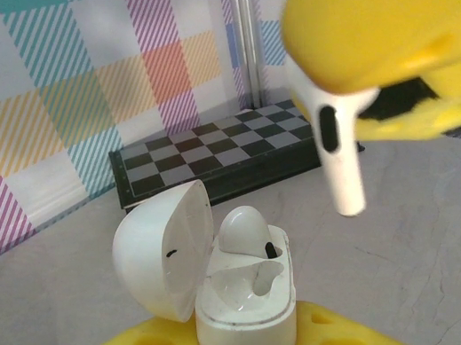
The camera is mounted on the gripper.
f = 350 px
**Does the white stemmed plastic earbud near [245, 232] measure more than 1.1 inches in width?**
no

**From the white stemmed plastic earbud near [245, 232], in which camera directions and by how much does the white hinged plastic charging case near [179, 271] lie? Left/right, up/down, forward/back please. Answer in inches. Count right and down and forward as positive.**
-0.5, 0.2, -0.7

